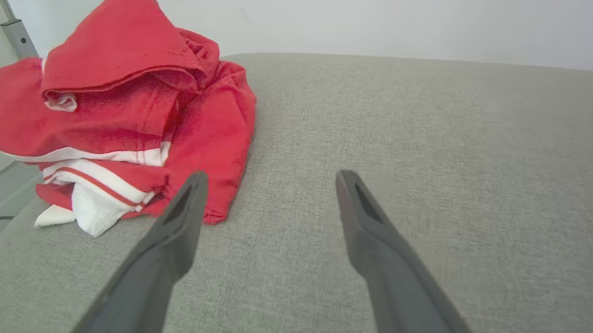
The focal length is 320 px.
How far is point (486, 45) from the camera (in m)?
0.58
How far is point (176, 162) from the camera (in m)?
0.25
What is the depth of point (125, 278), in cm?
6.8
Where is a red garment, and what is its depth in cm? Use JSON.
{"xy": [124, 113], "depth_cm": 23.7}
